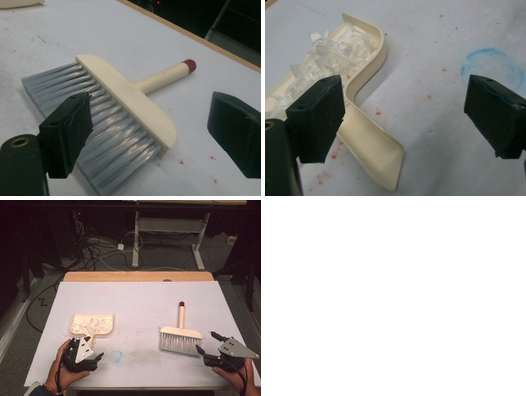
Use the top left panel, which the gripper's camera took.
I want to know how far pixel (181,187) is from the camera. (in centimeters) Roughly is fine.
Roughly 16 cm.
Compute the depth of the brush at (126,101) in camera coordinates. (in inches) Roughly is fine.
The camera is 7 in from the brush at (126,101).
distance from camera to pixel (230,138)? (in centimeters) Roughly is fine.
It's roughly 8 cm from the lens.
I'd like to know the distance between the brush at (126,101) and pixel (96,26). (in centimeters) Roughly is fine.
Around 22 cm, point to point.
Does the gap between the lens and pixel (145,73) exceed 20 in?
no
